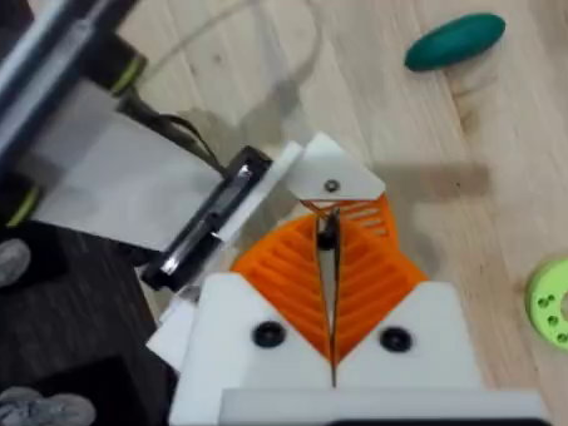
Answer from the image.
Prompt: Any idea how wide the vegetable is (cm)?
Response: approximately 3.5 centimeters

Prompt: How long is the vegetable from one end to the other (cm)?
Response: approximately 9.3 centimeters

